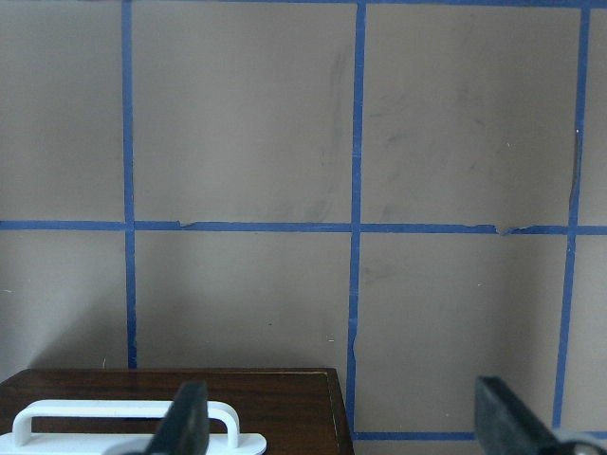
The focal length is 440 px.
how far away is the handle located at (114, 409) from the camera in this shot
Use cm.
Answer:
~31.8 cm.
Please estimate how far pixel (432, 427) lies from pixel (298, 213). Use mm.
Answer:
~290 mm.
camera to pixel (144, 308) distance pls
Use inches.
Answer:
~19.0 in.
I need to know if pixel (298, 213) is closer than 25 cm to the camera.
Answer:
No.
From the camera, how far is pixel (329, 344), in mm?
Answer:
~491 mm.
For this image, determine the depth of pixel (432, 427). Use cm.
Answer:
~50.3 cm.
